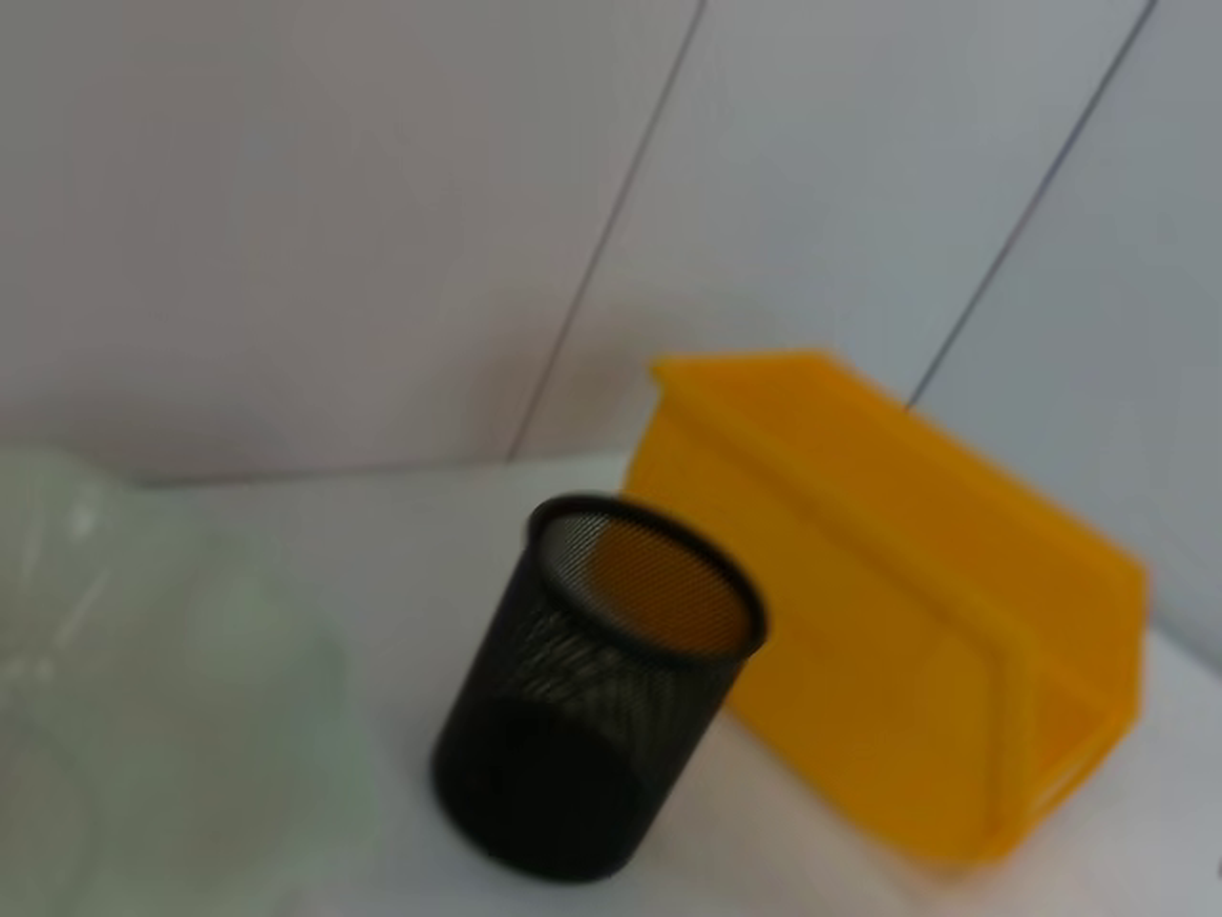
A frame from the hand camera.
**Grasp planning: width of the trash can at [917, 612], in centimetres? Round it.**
26

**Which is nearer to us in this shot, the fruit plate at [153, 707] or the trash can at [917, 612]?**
fruit plate

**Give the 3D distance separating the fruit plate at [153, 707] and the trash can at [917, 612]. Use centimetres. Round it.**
29

